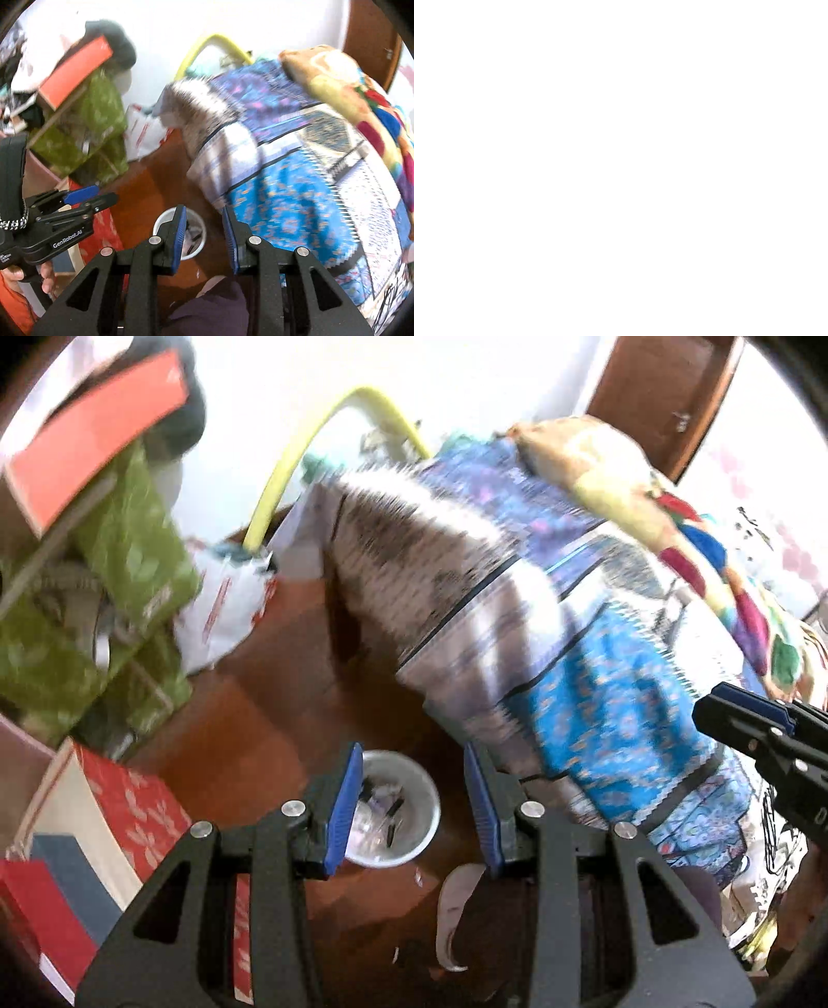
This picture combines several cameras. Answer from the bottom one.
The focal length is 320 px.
The white plastic bag at x=222, y=610 lies at roughly 64 cm from the camera.
The distance between the lens and the spot at pixel x=311, y=723 is 69 cm.
Comparing how far the spot at pixel x=561, y=593 and the white scrap at x=456, y=905 are from the camera, the farther is the white scrap at x=456, y=905.
Of the spot at pixel x=270, y=638 and the white round bin at x=408, y=772, the one farther from the camera is the spot at pixel x=270, y=638.
